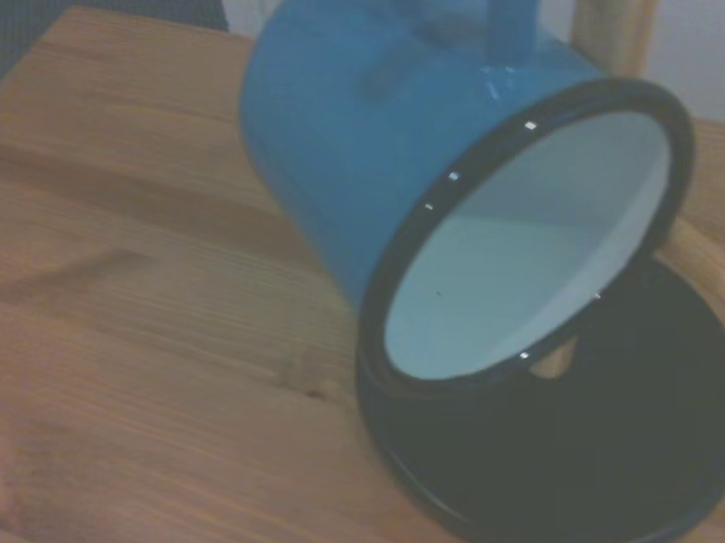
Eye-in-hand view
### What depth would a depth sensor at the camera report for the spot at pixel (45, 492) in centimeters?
31.1 cm.

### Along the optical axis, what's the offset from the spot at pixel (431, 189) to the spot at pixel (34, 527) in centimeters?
15.9 cm.

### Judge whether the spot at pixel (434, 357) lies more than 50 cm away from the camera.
No.

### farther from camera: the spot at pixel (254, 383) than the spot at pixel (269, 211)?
No.

